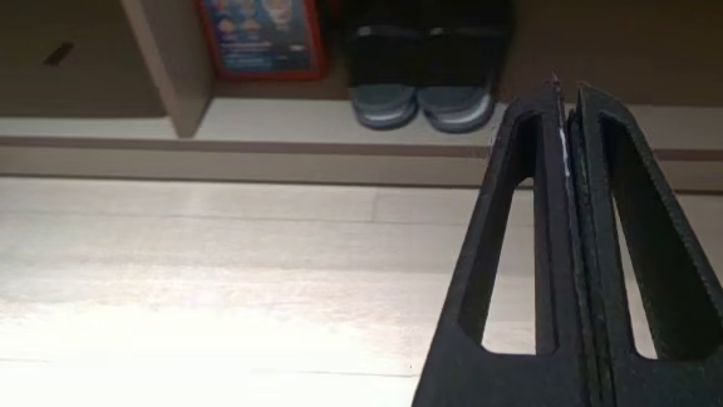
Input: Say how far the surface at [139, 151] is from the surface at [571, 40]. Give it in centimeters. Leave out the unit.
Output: 55
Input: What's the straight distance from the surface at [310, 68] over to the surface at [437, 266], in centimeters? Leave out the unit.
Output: 30
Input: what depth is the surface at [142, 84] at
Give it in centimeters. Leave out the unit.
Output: 107
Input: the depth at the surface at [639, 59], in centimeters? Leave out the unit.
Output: 98
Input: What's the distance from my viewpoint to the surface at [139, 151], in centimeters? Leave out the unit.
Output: 103
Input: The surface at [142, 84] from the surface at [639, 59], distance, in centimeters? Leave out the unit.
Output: 63
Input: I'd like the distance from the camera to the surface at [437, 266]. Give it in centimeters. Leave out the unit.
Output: 91
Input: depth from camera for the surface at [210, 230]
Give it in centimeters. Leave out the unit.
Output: 99
